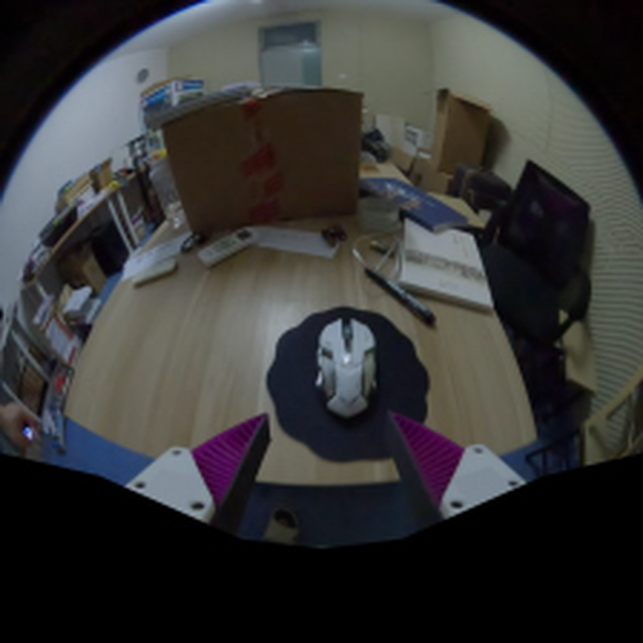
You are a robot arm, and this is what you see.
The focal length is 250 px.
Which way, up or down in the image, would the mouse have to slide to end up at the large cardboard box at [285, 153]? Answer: up
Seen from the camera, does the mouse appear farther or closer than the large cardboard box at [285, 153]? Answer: closer
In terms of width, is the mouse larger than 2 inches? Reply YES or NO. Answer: YES
